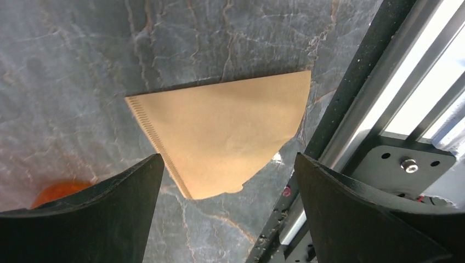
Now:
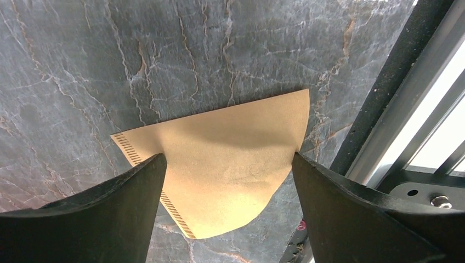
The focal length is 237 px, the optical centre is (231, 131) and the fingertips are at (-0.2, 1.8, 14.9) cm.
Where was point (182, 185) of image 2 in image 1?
[186, 150]
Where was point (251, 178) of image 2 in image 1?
[250, 147]
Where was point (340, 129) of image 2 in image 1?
[325, 94]
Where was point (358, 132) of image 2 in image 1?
[342, 100]
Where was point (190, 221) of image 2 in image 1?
[188, 183]
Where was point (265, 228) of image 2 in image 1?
[254, 191]
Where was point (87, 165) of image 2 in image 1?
[89, 122]
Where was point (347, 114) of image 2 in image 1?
[332, 79]
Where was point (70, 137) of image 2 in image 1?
[74, 93]
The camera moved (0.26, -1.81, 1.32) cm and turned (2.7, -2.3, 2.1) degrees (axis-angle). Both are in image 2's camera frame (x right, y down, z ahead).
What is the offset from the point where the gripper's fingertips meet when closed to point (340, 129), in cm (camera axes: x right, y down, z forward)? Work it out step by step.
In image 1: (325, 94)
Lens distortion: small
With the camera's turn undone = (325, 94) rotated by (-2.7, 2.3, -2.1) degrees = (334, 101)
Disparity in y = 101 - 129 = -28 px
Pixels from centre = 101 - 131 = -30 px
Depth = (focal length × move down - pixels from centre × move ahead) / disparity = (237 × (-1.81) - (-30) × 1.32) / (-28) = (-428.97 - (-39.6)) / (-28) = -389.37 / (-28) = 13.9 cm
Right of the camera = (x - centre x) × depth / focal length = (340 - 231) × 13.9 / 237 = 6.4 cm
Down from the camera = (y - centre y) × depth / focal length = (129 - 131) × 13.9 / 237 = -0.1 cm
From the fingertips = (right, down, depth) - fingertips = (6.4, -0.1, 13.9) - (-0.2, 1.8, 14.9) = (6.6, -1.9, -1.0) cm
Between the fingers? no
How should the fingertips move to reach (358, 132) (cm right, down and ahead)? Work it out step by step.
In image 1: (342, 100)
Lens distortion: small
With the camera's turn undone = (342, 100) rotated by (-2.7, 2.3, -2.1) degrees = (352, 107)
Disparity in y = 107 - 132 = -25 px
Pixels from centre = 107 - 131 = -24 px
Depth = (focal length × move down - pixels from centre × move ahead) / disparity = (237 × (-1.81) - (-24) × 1.32) / (-25) = (-428.97 - (-31.68)) / (-25) = -397.29 / (-25) = 15.9 cm
Right of the camera = (x - centre x) × depth / focal length = (358 - 231) × 15.9 / 237 = 8.5 cm
Down from the camera = (y - centre y) × depth / focal length = (132 - 131) × 15.9 / 237 = 0.1 cm
From the fingertips = (right, down, depth) - fingertips = (8.5, 0.1, 15.9) - (-0.2, 1.8, 14.9) = (8.7, -1.7, 1.0) cm
Between the fingers? no
